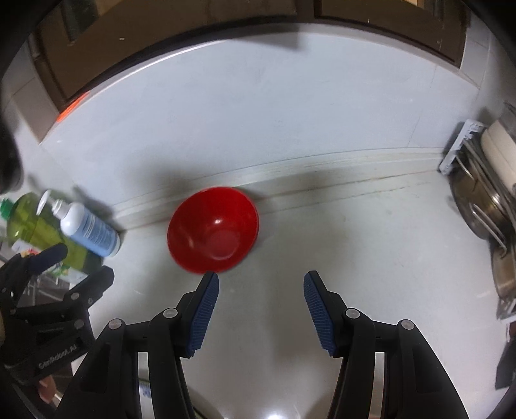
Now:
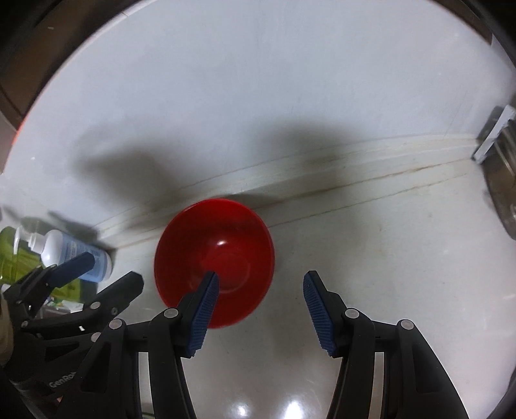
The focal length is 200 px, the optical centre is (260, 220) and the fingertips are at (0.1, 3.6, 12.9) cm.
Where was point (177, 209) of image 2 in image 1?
[186, 195]
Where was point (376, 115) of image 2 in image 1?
[346, 131]
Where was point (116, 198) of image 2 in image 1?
[136, 184]
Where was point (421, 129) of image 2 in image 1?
[388, 143]
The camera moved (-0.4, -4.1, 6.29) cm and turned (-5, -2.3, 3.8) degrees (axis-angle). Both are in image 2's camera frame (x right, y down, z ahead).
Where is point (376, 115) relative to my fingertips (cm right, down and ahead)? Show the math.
In image 1: (346, 131)
Lens distortion: too large to triangulate
Depth by eye ≈ 16.0 cm
Right of the camera ≈ 11.9 cm
Down from the camera ≈ -10.9 cm
Offset = (right, down, depth) - fingertips = (11.9, -10.9, 16.0) - (0.1, 3.6, 12.9) = (11.8, -14.5, 3.1) cm
Would closing now pinch that exact spot? no
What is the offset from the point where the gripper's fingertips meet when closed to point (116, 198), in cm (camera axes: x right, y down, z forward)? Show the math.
In image 1: (136, 184)
Lens distortion: too large to triangulate
Depth by eye ≈ 19.8 cm
Right of the camera ≈ -17.7 cm
Down from the camera ≈ -2.7 cm
Offset = (right, down, depth) - fingertips = (-17.7, -2.7, 19.8) - (0.1, 3.6, 12.9) = (-17.8, -6.3, 6.9) cm
Would closing now pinch that exact spot? no
